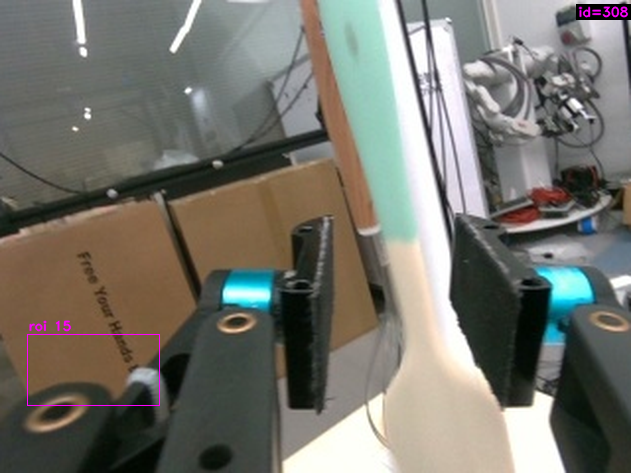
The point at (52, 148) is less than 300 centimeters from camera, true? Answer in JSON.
{"result": true}
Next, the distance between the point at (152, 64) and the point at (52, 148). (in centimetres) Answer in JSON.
{"result_cm": 73}
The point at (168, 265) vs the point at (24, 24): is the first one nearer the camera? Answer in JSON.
{"result": true}
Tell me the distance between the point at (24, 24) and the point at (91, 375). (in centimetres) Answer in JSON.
{"result_cm": 184}
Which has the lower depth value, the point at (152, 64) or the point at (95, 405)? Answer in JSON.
{"result": "point at (95, 405)"}
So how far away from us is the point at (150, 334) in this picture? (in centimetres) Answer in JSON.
{"result_cm": 173}
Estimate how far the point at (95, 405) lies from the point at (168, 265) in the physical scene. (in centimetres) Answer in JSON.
{"result_cm": 177}
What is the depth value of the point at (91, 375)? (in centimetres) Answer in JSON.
{"result_cm": 165}
